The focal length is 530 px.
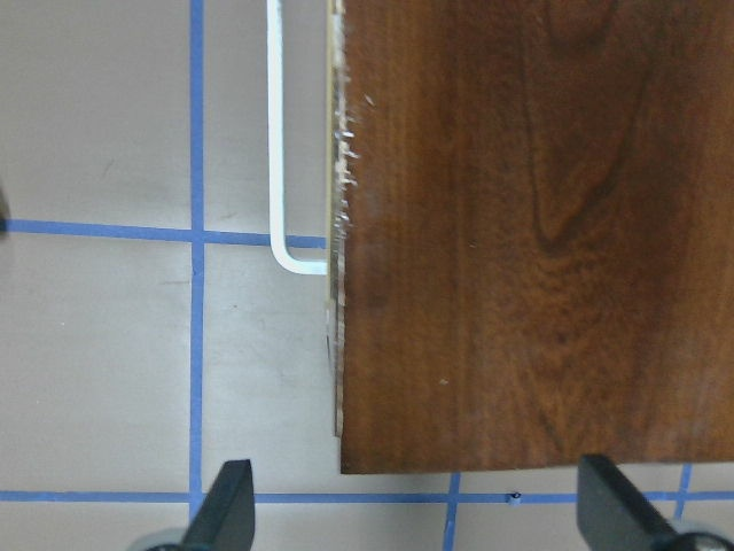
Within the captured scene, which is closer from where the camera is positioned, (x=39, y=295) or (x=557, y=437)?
(x=557, y=437)

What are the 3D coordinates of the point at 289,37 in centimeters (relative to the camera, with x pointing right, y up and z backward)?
(-6.3, 18.8, -41.5)

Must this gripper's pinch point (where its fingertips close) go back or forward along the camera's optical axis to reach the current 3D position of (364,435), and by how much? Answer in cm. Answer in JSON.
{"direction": "forward", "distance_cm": 9.4}

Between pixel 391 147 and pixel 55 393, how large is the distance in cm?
38.1

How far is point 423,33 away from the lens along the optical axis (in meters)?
0.223

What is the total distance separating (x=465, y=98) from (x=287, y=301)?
0.880 feet

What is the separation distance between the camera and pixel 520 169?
23.9cm

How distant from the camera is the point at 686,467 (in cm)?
53.7

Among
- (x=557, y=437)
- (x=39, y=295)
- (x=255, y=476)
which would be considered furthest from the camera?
(x=255, y=476)

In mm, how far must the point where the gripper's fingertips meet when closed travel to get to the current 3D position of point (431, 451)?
105

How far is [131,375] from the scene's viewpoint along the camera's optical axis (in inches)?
17.77

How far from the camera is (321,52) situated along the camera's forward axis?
1.376ft

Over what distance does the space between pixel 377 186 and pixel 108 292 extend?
30.3 centimetres

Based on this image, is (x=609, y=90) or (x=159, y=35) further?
(x=159, y=35)

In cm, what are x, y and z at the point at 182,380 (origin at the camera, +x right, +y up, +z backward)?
(-16.1, -8.8, -45.7)

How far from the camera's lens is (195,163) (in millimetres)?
425

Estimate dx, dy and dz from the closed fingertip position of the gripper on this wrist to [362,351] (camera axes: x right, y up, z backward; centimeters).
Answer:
(-1.6, 2.3, -8.6)

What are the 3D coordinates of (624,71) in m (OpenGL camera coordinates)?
(0.113, 0.091, -0.235)

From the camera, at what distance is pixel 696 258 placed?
25.8 centimetres

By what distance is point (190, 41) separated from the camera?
0.408m

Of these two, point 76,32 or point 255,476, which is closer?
point 76,32

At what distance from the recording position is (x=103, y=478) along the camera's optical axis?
0.465m

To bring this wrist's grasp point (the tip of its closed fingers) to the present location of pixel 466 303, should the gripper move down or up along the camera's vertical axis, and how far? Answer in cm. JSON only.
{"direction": "up", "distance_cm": 4.5}

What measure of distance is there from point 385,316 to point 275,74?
262 millimetres

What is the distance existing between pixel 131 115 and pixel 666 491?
0.611 metres

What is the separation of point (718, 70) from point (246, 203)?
0.327m

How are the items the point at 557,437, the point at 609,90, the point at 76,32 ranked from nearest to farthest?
1. the point at 609,90
2. the point at 557,437
3. the point at 76,32
